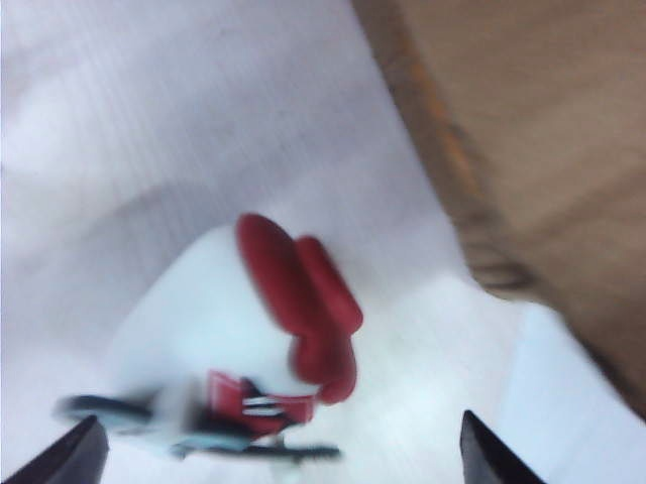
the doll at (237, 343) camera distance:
0.117 meters.
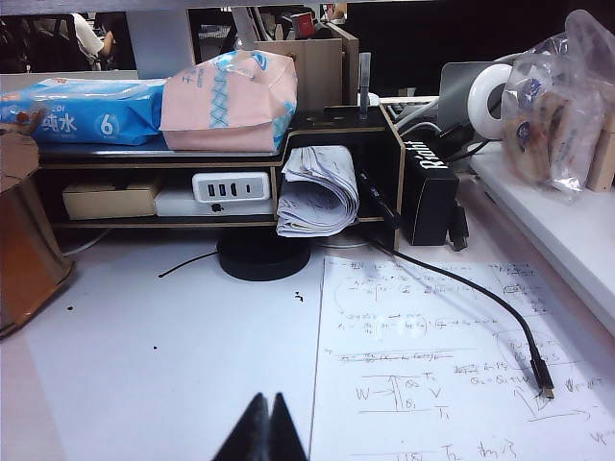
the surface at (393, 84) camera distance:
0.955 meters.
